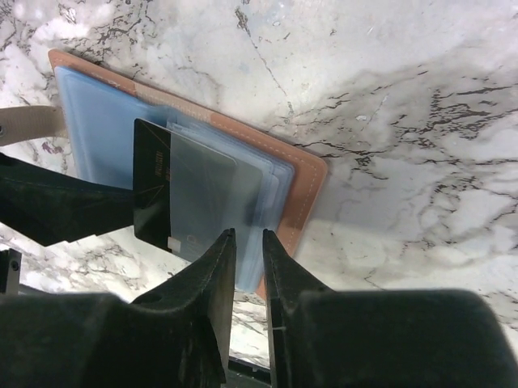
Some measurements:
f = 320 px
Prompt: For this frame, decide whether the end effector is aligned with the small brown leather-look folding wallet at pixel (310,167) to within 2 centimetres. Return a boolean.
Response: False

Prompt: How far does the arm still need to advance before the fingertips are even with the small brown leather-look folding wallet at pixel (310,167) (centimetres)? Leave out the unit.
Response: 1.7

